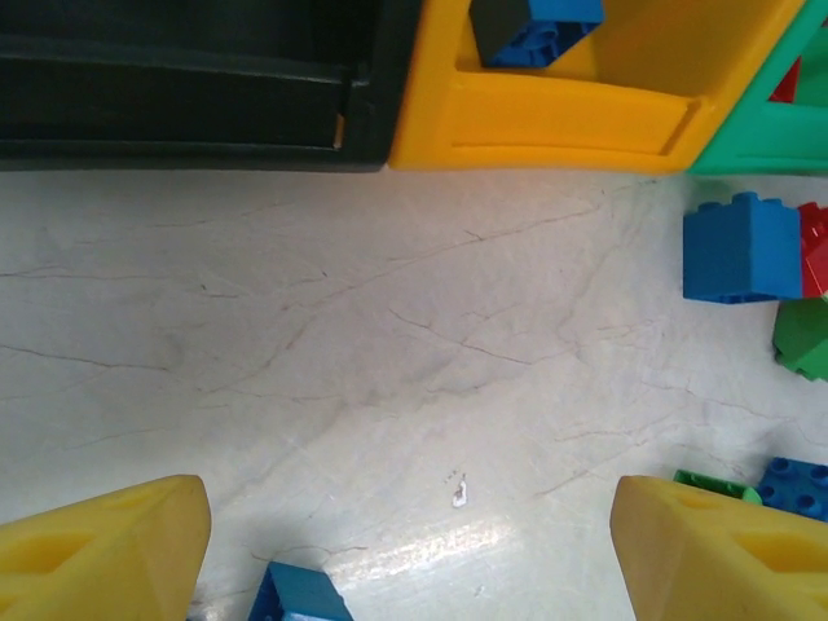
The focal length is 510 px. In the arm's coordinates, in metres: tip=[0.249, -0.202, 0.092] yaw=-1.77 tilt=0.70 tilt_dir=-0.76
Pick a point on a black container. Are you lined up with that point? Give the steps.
Black container: pixel (113, 83)
Where the gripper would land if lowered vertically: (312, 451)
Offset right in the image: about -0.055 m
Offset up in the image: about 0.086 m
Image right, in the arm's axes = (cos(yaw), sin(yaw)) = (cos(-1.77), sin(-1.77)) = (-0.198, -0.980)
Image up, in the arm's axes = (-sin(yaw), cos(yaw)) = (0.980, -0.198)
Move = offset right * image right + offset up * image up = -0.055 * (-0.198, -0.980) + 0.086 * (0.980, -0.198) = (0.095, 0.037) m
Target = tip + move = (0.249, -0.202) + (0.095, 0.037) = (0.344, -0.165) m
Length of the move = sqrt(0.095^2 + 0.037^2) = 0.102 m
Lined up (within 0.02 m)? 0.102 >= 0.02, so no
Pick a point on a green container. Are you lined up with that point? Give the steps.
Green container: pixel (766, 136)
Where the gripper would land if lowered vertically: (312, 451)
Offset right in the image: about 0.163 m
Offset up in the image: about 0.114 m
Image right, in the arm's axes = (cos(yaw), sin(yaw)) = (cos(-1.77), sin(-1.77)) = (-0.198, -0.980)
Image up, in the arm's axes = (-sin(yaw), cos(yaw)) = (0.980, -0.198)
Move = offset right * image right + offset up * image up = 0.163 * (-0.198, -0.980) + 0.114 * (0.980, -0.198) = (0.079, -0.182) m
Target = tip + move = (0.249, -0.202) + (0.079, -0.182) = (0.328, -0.384) m
Length of the move = sqrt(0.079^2 + (-0.182)^2) = 0.198 m
Lined up (within 0.02 m)? 0.198 >= 0.02, so no
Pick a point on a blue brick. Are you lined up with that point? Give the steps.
Blue brick: pixel (743, 251)
Where the gripper would land if lowered vertically: (312, 451)
Offset right in the image: about 0.168 m
Offset up in the image: about 0.073 m
Image right, in the arm's axes = (cos(yaw), sin(yaw)) = (cos(-1.77), sin(-1.77)) = (-0.198, -0.980)
Image up, in the arm's axes = (-sin(yaw), cos(yaw)) = (0.980, -0.198)
Move = offset right * image right + offset up * image up = 0.168 * (-0.198, -0.980) + 0.073 * (0.980, -0.198) = (0.038, -0.179) m
Target = tip + move = (0.249, -0.202) + (0.038, -0.179) = (0.287, -0.381) m
Length of the move = sqrt(0.038^2 + (-0.179)^2) = 0.183 m
Lined up (within 0.02 m)? 0.183 >= 0.02, so no
